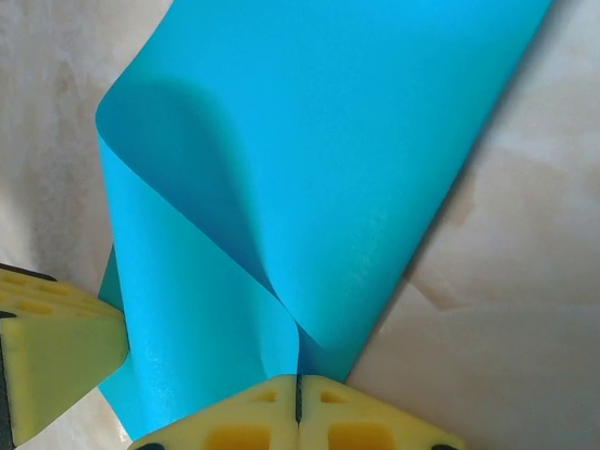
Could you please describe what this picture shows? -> A bright blue sheet is bent over on itself on a pale, marbled surface, with yellow gripper fingers at the bottom and left edges.
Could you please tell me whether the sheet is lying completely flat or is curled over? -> Curled over
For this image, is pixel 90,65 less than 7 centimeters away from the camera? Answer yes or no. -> no
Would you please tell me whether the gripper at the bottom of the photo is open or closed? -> Closed
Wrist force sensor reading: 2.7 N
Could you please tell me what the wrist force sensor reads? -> The wrist force sensor reads 2.7 N.
